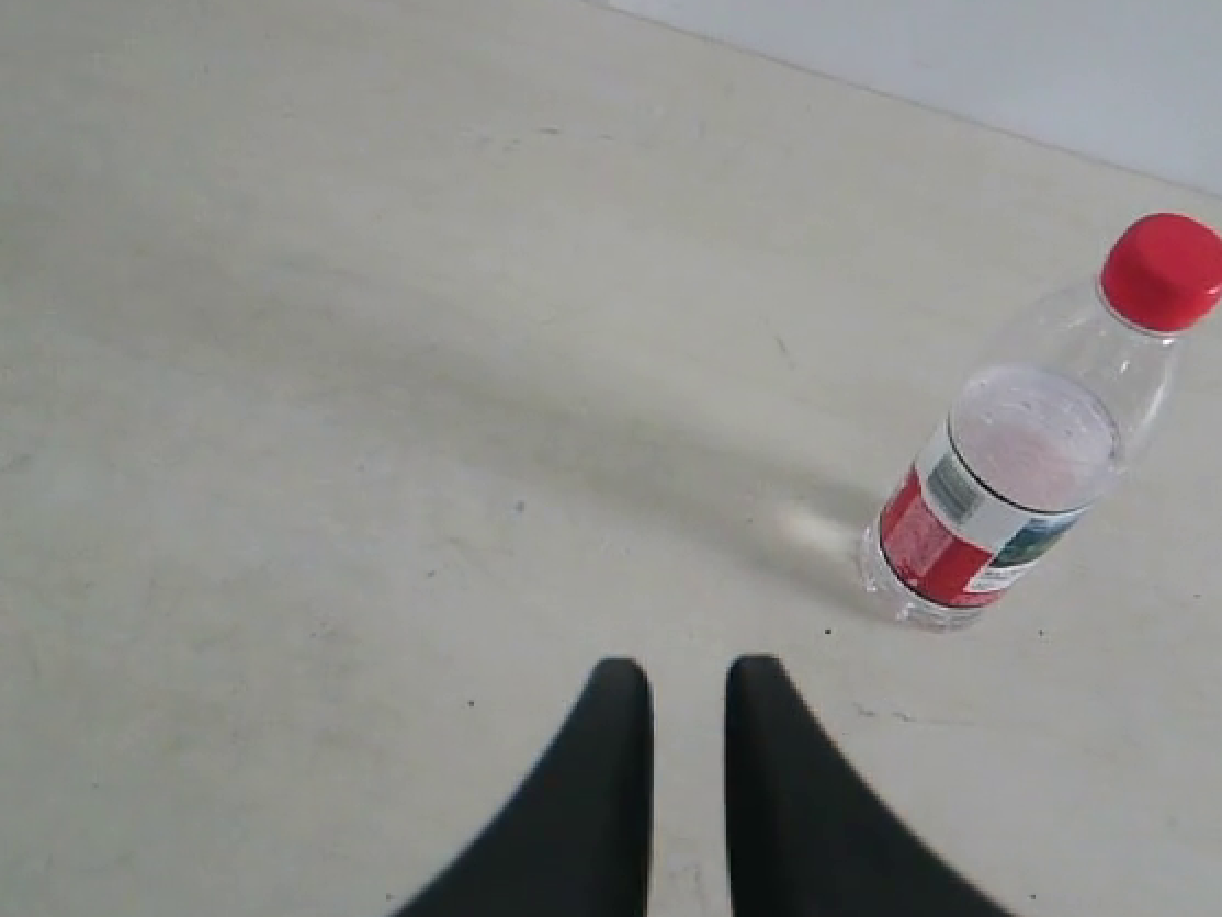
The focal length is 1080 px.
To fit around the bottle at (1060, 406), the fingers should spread 6.0 centimetres.
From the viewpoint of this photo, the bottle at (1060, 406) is 36.2 centimetres away.
